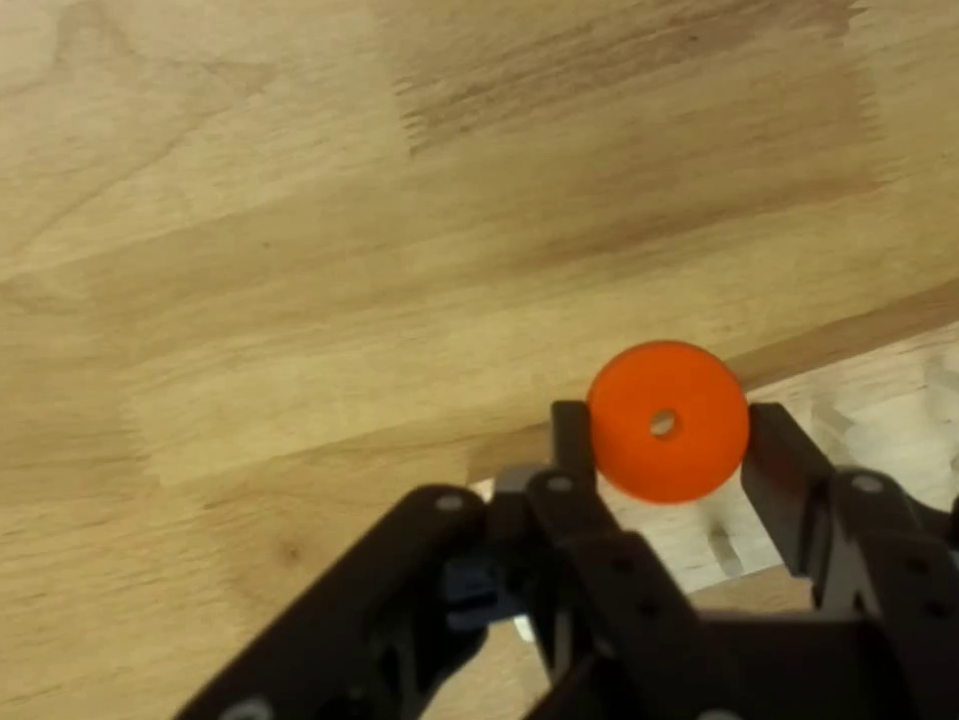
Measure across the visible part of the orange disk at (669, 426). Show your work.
Actual size ≈ 3.5 cm
Edges: (659, 342), (679, 502)
Size in pixels = √((679 − 659)² + (502 − 342)²) = 161 px
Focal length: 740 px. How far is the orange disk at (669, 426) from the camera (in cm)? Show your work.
Distance = focal length × actual size / size in pixels = 740 × 3.5 / 161 = 16.1 cm
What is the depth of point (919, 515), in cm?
12.4
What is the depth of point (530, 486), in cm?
12.5
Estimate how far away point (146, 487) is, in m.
0.239
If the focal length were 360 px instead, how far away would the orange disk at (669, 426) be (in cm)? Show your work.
Distance = focal length × actual size / size in pixels = 360 × 3.5 / 161 = 7.8 cm
